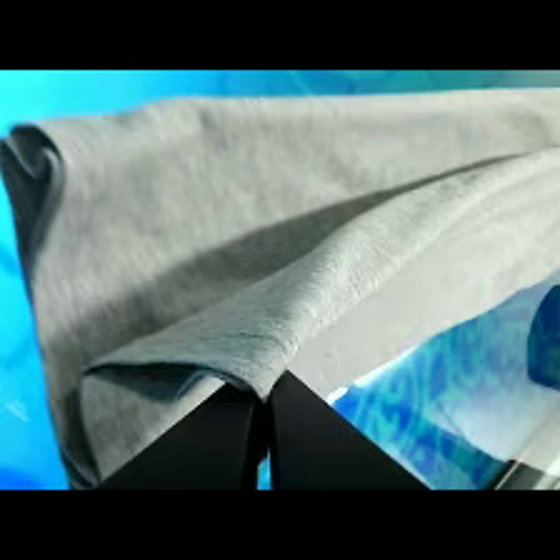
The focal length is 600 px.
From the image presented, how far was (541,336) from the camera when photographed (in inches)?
25.06

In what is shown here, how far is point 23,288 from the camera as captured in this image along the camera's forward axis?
0.733 ft

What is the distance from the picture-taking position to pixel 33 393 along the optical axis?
0.771 feet

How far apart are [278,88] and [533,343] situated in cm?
45.8

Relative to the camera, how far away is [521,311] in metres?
0.585

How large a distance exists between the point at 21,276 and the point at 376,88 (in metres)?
0.229

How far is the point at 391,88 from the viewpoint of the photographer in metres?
0.357

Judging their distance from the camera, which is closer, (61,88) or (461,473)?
(61,88)

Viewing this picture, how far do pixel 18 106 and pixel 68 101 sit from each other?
0.062 feet

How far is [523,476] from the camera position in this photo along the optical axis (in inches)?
25.48

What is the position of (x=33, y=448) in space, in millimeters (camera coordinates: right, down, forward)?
(-91, 64, 240)

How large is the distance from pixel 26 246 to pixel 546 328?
0.581 meters

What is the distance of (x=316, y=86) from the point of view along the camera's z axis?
312 mm

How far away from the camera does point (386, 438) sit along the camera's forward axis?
0.441 meters

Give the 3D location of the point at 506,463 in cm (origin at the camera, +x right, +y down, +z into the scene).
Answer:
(25.8, 18.3, 63.1)

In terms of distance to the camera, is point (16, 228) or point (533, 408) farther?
point (533, 408)

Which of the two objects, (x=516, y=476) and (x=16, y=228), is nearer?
(x=16, y=228)

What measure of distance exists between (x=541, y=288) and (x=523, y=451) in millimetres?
186

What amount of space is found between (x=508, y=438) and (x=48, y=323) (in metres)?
0.543

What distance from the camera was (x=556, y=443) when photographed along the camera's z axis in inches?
27.69

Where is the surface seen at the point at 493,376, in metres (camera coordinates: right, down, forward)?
(0.219, 0.082, 0.564)
